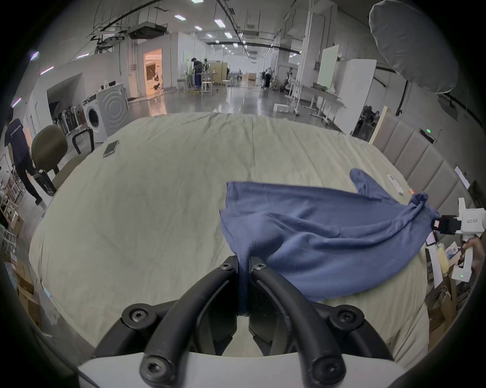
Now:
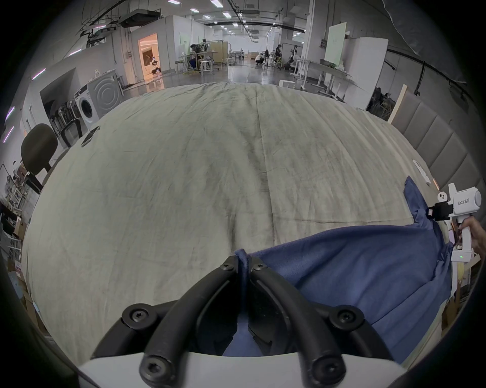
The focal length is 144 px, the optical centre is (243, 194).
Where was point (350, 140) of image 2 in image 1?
[322, 165]
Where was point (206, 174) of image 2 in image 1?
[221, 190]
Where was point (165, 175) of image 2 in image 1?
[193, 189]
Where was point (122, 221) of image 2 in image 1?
[164, 216]
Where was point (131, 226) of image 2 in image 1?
[172, 219]
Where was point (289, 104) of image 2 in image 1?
[278, 136]
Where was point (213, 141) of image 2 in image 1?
[223, 167]
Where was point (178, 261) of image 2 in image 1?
[207, 237]
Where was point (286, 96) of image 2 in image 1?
[276, 128]
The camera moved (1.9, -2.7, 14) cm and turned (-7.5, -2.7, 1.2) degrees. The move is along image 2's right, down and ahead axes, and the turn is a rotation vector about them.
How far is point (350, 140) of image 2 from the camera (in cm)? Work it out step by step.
Match in image 1: (322, 165)
Lens distortion: too large to triangulate
Depth ≈ 32.6 cm
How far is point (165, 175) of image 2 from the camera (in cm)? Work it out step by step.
Match in image 1: (193, 189)
Lens distortion: too large to triangulate
Depth ≈ 21.7 cm
